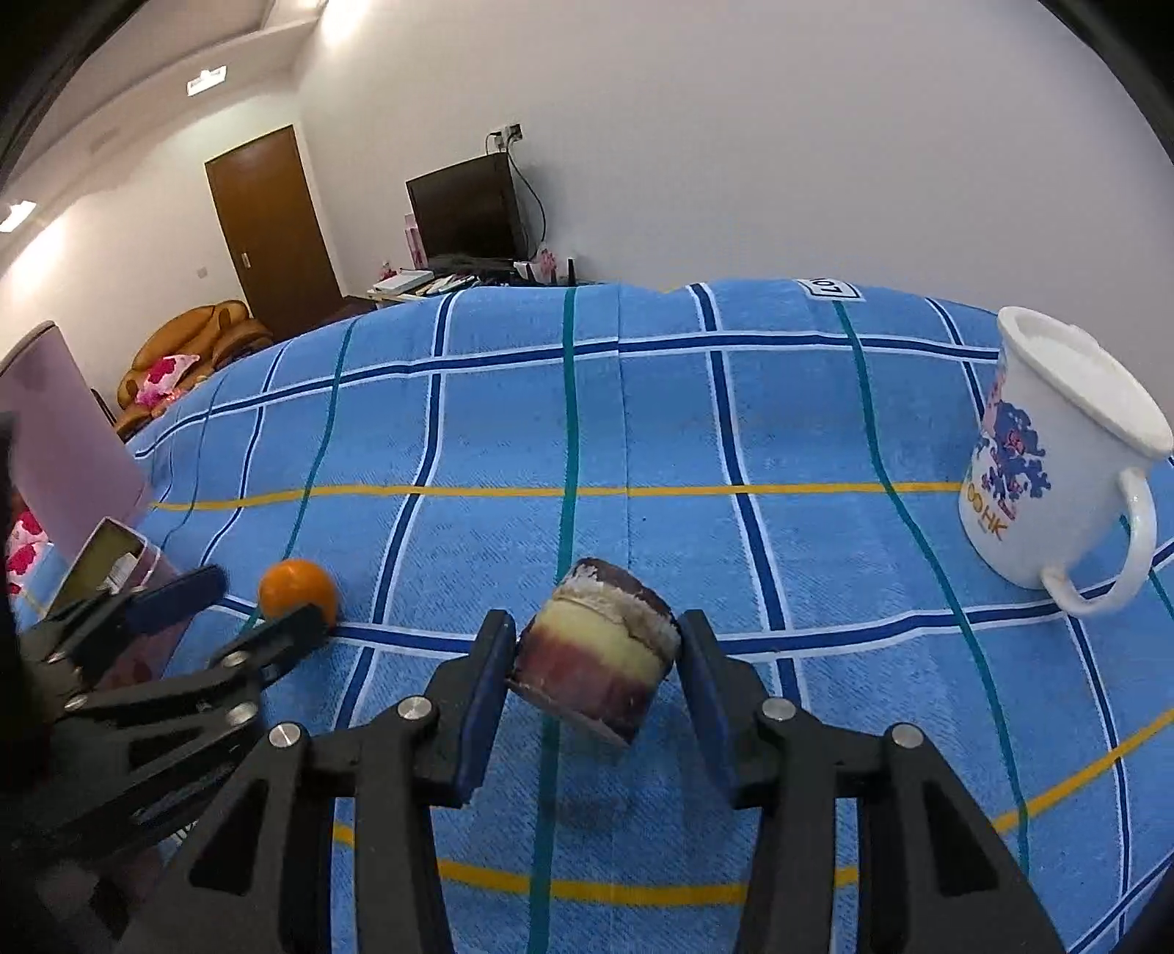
Can you estimate how wide the purple-and-cream cut fruit actually is, in m? Round it. Digits only. -> 0.03
